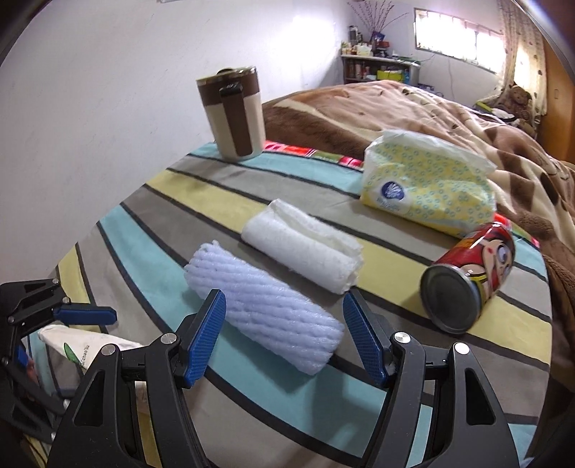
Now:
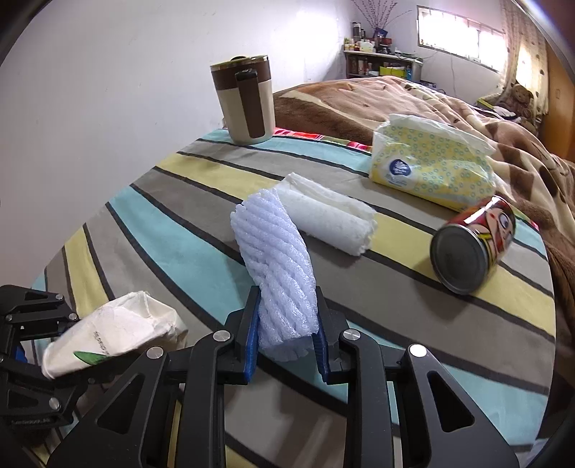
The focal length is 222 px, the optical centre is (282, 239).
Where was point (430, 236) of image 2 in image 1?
[422, 269]
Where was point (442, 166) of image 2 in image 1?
[439, 188]
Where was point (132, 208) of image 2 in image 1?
[121, 230]
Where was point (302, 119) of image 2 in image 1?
[294, 131]
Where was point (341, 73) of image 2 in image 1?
[338, 78]
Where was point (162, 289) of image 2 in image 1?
[148, 322]
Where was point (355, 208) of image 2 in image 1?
[340, 243]
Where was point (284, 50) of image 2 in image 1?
[280, 55]
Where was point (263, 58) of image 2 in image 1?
[251, 70]
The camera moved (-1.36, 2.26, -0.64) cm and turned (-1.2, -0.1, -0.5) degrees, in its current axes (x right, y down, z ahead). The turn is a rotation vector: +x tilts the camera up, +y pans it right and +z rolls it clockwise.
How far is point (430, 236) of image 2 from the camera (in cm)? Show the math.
Match in image 1: (422, 269)
Lens distortion: too large to triangulate
Depth ≈ 15.7 cm
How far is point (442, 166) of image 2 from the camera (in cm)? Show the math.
Match in image 1: (439, 188)
Lens distortion: too large to triangulate
Depth ≈ 16.7 cm
